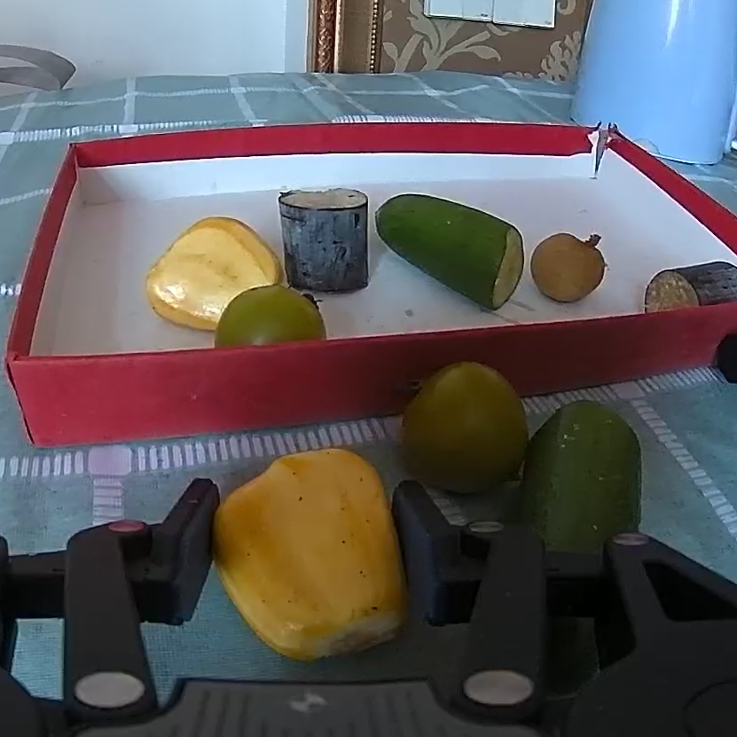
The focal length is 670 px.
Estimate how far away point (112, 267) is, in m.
0.280
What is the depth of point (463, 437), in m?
0.173
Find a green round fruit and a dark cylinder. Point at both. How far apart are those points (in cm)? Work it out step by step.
Green round fruit: at (270, 318), depth ~ 19.6 cm
Dark cylinder: at (325, 239), depth ~ 25.3 cm
Offset across the image ~ 3.7 cm
Depth offset = 25.3 - 19.6 = 5.7 cm
Distance = sqrt(offset across the image**2 + depth offset**2) = sqrt(3.7**2 + 5.7**2) = 6.8 cm
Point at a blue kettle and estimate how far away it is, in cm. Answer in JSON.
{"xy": [678, 21], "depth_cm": 43.9}
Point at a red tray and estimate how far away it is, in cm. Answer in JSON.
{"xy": [225, 385], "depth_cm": 18.6}
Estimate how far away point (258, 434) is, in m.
0.201
